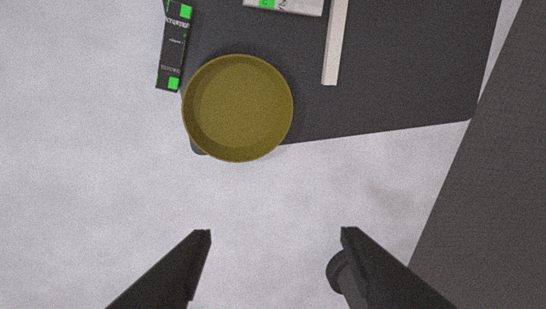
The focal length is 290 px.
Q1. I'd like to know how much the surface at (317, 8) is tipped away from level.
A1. 0°

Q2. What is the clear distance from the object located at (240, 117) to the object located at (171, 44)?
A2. 0.4 inches

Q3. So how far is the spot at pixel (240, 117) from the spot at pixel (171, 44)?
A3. 4.1 inches

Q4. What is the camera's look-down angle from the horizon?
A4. 64°

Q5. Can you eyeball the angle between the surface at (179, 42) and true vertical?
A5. 90°

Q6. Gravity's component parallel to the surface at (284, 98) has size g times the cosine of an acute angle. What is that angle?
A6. 23°

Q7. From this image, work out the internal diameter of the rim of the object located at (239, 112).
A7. 4.5 inches

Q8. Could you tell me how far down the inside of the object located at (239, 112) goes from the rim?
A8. 0.8 inches

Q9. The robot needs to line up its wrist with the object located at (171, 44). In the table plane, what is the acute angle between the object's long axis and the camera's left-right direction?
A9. 73°

